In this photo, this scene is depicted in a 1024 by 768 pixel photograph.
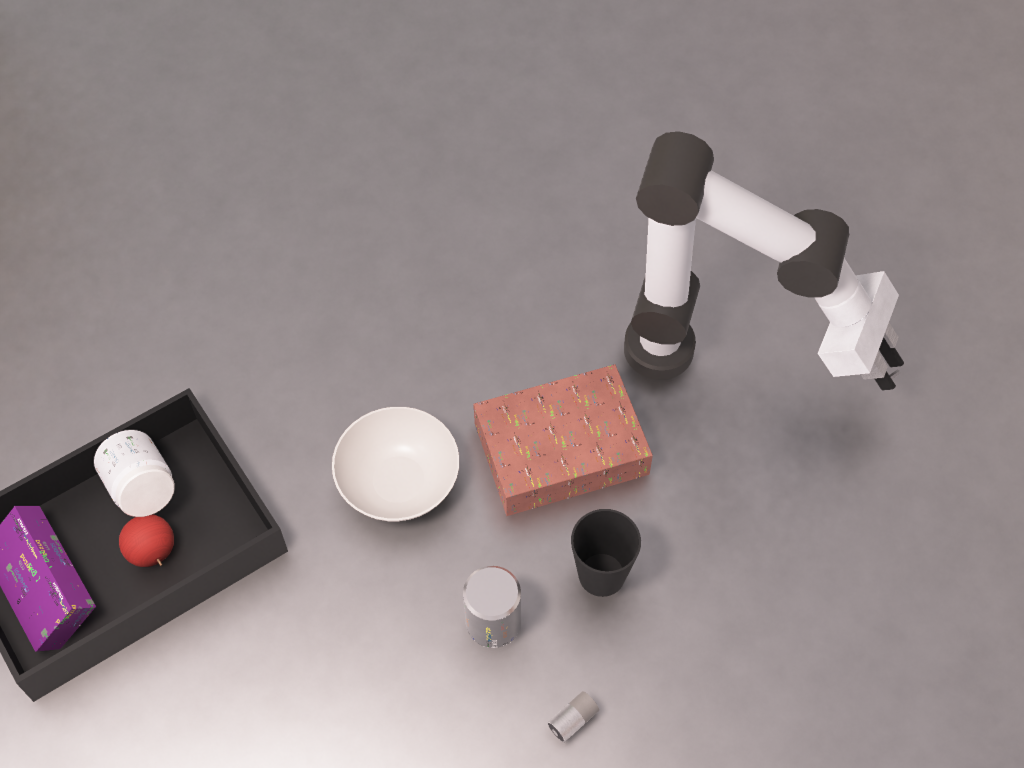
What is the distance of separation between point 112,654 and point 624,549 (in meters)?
0.69

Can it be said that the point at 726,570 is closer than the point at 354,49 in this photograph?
Yes

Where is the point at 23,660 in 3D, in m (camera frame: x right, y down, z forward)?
(-0.644, 0.364, 1.944)

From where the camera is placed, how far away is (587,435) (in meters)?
2.04

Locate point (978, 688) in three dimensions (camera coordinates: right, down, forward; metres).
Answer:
(0.607, 0.396, 1.920)

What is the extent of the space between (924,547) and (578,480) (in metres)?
0.48

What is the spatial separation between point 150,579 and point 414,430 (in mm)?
414

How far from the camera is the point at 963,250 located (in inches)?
89.12

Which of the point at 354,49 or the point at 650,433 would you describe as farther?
the point at 354,49

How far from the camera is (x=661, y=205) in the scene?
5.938ft

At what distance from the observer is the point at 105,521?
80.43 inches

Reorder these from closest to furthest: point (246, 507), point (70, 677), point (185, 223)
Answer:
1. point (70, 677)
2. point (246, 507)
3. point (185, 223)

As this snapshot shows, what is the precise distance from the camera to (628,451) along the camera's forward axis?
202.7 cm

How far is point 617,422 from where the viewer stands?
2.05m

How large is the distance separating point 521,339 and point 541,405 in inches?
6.32

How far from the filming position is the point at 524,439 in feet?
6.68

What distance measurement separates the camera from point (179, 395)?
6.756ft
